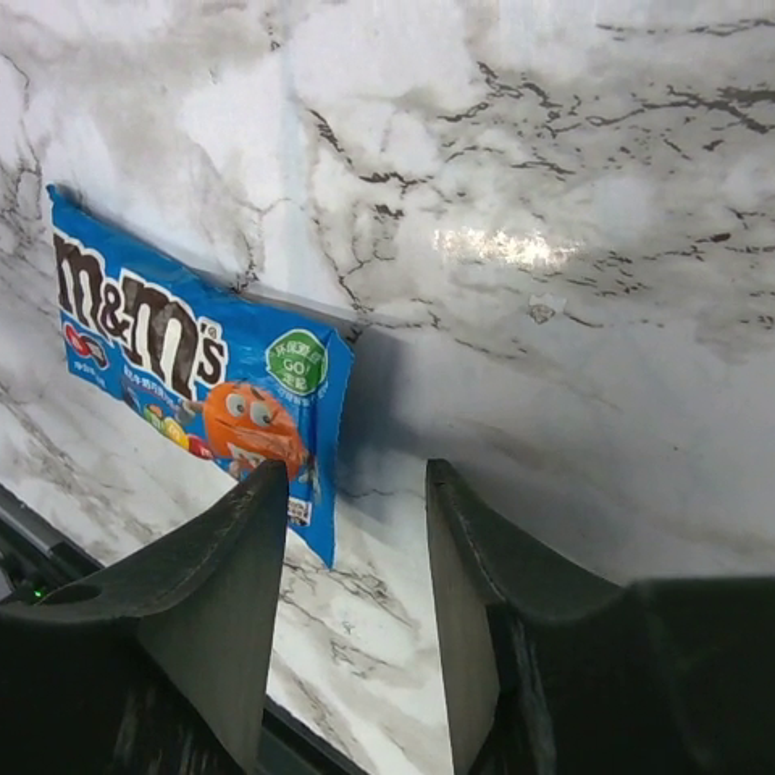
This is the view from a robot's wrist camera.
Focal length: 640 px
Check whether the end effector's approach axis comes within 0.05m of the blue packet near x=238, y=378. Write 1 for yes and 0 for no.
1

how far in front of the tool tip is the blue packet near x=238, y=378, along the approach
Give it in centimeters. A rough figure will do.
2cm.

